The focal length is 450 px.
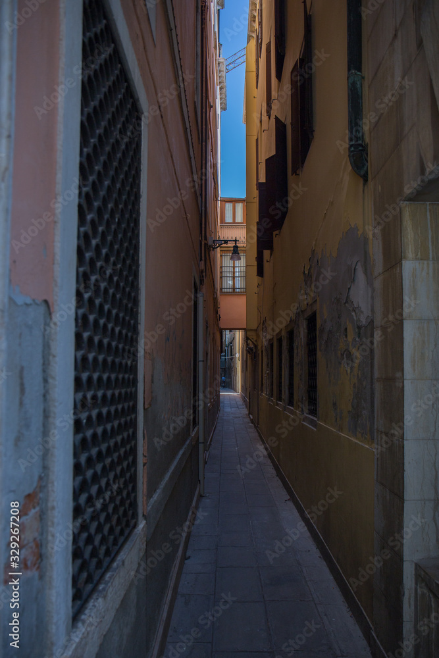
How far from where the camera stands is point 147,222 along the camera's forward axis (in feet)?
8.18

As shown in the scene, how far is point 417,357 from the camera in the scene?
2562 millimetres

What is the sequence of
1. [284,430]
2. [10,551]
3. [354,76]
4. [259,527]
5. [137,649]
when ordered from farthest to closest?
[284,430], [259,527], [354,76], [137,649], [10,551]

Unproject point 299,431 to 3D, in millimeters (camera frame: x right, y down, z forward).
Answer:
(1065, 1366, 6023)

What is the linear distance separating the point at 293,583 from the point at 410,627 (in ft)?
5.53

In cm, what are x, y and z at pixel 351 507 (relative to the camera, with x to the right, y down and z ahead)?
(102, 139, 354)

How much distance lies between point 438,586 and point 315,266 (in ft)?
11.3

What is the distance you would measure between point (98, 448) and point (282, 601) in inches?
112

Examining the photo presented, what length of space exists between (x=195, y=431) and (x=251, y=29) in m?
15.6

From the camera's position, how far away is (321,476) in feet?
15.0

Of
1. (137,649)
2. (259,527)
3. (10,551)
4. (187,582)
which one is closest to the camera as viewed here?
(10,551)

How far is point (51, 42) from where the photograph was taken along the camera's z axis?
117cm

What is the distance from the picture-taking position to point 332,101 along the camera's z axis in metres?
4.26

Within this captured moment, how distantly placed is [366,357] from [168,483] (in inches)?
64.8

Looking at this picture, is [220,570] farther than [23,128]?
Yes

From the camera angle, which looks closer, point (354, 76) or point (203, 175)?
point (354, 76)

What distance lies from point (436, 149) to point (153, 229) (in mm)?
1571

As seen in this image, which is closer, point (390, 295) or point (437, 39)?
point (437, 39)

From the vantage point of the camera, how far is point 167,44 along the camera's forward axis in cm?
330

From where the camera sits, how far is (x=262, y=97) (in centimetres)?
1223

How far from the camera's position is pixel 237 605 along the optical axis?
3.60 meters

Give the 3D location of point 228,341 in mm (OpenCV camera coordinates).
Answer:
(927, 1390, 49188)

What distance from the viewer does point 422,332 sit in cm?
257
